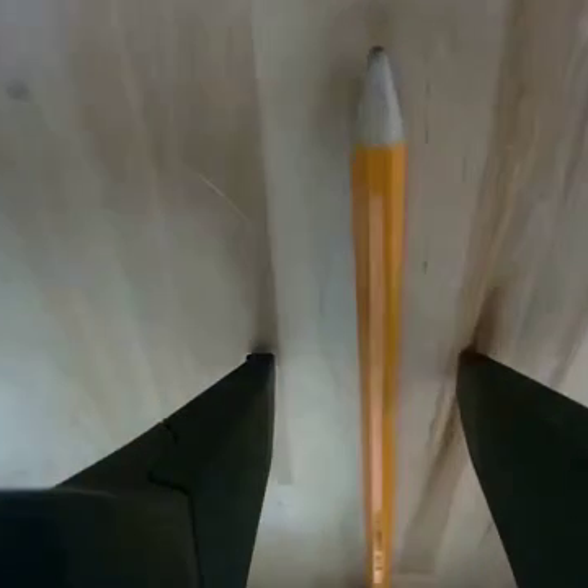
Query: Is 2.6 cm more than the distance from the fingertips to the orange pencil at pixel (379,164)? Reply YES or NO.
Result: NO
